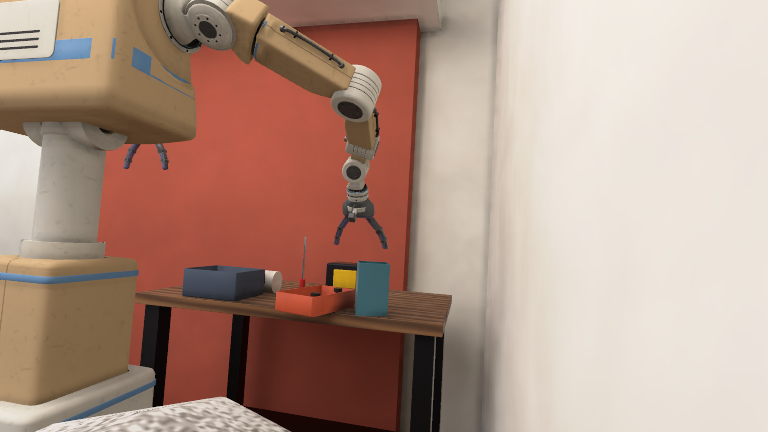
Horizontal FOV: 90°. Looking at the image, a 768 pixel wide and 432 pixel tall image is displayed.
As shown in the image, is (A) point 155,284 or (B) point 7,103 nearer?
(B) point 7,103

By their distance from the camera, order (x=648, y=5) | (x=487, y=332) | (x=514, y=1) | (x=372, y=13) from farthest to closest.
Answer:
(x=372, y=13) > (x=487, y=332) > (x=514, y=1) > (x=648, y=5)

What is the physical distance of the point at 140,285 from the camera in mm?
2031

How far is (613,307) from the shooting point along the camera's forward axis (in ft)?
0.81

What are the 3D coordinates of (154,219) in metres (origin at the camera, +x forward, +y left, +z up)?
(2.040, 1.220, -0.019)

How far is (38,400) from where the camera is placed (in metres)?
0.62

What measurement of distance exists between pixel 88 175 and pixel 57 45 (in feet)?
0.75

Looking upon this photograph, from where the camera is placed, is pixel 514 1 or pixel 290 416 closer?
pixel 514 1

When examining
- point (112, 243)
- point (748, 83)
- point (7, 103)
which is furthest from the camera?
point (112, 243)

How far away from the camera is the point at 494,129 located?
1731 millimetres

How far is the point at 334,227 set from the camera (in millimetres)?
1821

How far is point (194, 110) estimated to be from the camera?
766 mm

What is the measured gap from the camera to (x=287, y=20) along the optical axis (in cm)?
188.3

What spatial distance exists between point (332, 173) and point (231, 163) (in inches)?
21.67

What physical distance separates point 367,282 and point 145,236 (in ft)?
5.09

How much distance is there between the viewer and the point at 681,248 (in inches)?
6.70

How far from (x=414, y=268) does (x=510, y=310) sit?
1.05 metres

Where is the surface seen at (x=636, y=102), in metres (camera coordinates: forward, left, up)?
(0.224, -0.148, 0.066)

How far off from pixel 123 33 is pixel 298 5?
1330mm

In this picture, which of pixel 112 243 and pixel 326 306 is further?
pixel 112 243

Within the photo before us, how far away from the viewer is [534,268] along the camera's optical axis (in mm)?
541

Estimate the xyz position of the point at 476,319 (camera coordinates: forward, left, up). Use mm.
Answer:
(1770, -426, -477)

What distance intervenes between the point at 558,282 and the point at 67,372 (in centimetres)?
80.0
